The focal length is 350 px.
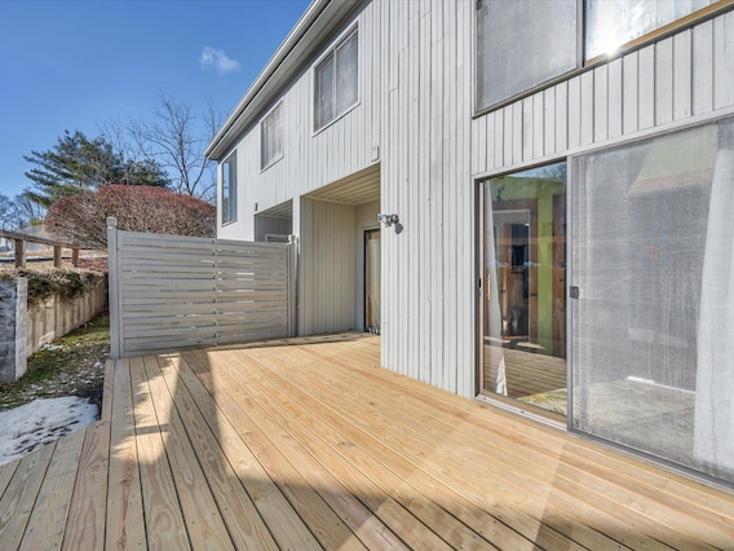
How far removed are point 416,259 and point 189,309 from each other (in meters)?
3.74

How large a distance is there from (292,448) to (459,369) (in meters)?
1.68

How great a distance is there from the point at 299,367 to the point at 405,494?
274 centimetres

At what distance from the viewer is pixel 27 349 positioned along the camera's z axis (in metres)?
4.95

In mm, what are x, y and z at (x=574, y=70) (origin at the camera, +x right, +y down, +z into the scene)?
(1441, -1417, 2409)

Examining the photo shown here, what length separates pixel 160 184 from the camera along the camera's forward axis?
17409 mm

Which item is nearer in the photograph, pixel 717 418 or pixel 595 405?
pixel 717 418

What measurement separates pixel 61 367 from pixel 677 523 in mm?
6235

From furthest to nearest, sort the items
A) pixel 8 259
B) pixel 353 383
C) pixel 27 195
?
pixel 27 195, pixel 8 259, pixel 353 383

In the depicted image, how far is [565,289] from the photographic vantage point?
253cm

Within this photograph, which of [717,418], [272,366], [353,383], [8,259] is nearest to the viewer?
[717,418]

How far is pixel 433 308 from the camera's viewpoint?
3611 millimetres

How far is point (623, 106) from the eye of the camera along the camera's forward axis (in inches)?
85.0

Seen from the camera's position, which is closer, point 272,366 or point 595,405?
point 595,405

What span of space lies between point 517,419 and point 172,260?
5044 mm

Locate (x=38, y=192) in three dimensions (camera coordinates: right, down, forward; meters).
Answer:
(-16.32, -4.14, 18.05)

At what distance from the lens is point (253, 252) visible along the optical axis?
6.16 m

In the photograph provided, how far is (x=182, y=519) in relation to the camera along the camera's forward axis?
5.42ft

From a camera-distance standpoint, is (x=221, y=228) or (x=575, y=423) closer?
(x=575, y=423)

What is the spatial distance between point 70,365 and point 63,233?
1023 cm

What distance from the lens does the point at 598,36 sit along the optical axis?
232cm

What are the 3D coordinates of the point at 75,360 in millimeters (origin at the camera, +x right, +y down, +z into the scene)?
(-4083, 1191, 5084)

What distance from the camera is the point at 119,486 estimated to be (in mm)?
1925
